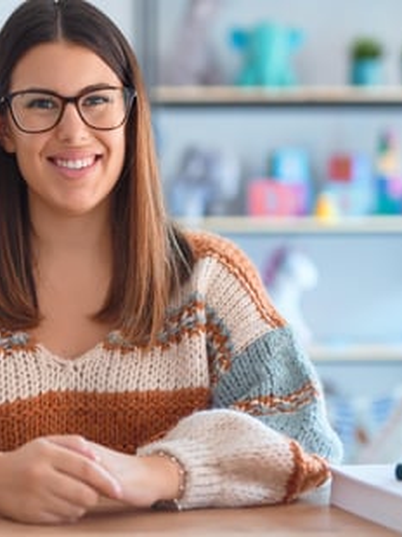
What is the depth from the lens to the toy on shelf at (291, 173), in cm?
409.4
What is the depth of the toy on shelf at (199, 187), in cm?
411.7
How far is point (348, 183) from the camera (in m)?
4.086
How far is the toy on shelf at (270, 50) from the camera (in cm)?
400.4
